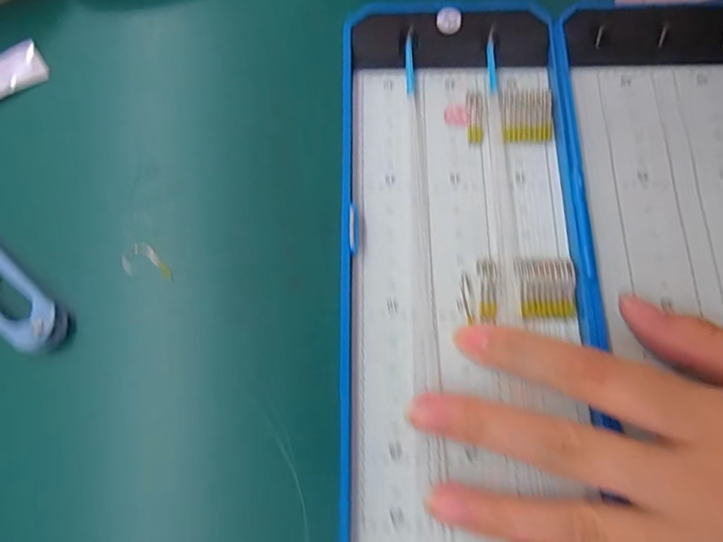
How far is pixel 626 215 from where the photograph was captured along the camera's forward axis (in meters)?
0.200

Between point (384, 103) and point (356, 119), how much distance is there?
14 millimetres

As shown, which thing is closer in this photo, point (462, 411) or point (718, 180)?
point (462, 411)

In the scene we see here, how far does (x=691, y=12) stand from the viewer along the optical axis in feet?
0.722

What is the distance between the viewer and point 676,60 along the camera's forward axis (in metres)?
0.218

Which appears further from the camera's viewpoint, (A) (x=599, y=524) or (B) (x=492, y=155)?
(B) (x=492, y=155)

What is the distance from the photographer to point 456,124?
0.694 ft

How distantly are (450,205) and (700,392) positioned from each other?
10.0 centimetres

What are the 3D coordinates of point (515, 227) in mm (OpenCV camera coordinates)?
(59, -16, 198)

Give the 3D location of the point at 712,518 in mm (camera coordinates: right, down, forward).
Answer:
(93, 66, 139)

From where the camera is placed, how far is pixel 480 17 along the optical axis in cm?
22.0

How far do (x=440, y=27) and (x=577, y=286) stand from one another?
0.403 feet

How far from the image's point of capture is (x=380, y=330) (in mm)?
185

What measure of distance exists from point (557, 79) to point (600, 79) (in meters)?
0.019

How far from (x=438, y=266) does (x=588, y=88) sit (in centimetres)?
10.2

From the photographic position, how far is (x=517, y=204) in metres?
0.201

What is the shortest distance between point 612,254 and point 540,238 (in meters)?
0.027

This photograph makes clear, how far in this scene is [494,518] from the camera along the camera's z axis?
0.511 feet

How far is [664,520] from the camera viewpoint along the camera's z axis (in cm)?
14.4

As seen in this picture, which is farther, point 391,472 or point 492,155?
point 492,155

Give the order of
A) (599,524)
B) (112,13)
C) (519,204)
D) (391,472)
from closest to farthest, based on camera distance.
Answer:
(599,524), (391,472), (519,204), (112,13)

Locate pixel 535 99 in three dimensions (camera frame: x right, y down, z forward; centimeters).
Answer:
(7.0, -6.9, 21.0)

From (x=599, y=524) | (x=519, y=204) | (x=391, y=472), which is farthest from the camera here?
(x=519, y=204)
